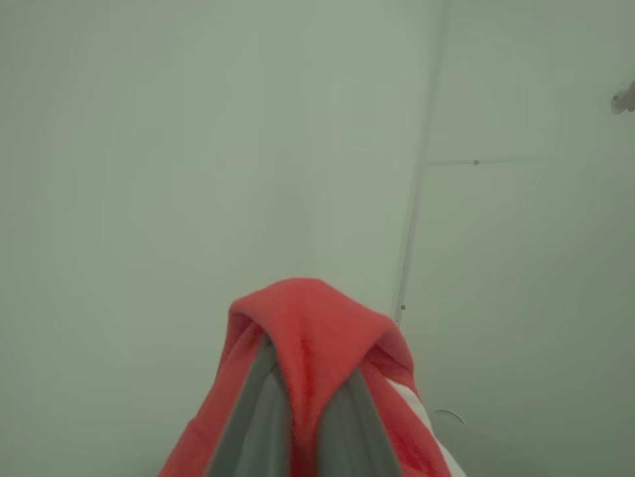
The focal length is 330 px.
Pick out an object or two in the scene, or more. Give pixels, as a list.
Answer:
- clothing (314,318)

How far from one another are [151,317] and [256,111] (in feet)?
1.360

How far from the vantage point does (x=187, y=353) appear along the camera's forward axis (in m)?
0.587

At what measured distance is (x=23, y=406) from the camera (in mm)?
381

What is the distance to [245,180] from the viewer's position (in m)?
0.633

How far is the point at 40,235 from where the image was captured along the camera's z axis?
14.83 inches

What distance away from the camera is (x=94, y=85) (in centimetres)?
39.4

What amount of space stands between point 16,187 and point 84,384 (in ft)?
0.944

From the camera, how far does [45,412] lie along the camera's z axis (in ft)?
1.323

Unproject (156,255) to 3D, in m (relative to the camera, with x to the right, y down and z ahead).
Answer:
(-0.260, 0.027, 0.508)

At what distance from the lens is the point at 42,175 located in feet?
1.205

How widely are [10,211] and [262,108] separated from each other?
1.414 feet

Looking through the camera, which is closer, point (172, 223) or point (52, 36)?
point (52, 36)

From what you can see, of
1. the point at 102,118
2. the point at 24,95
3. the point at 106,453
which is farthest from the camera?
the point at 106,453

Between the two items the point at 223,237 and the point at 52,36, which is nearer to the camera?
the point at 52,36

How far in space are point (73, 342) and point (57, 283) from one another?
0.295ft

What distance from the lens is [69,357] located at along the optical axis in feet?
1.377

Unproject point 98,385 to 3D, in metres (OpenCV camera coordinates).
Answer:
(-0.334, 0.223, 0.456)
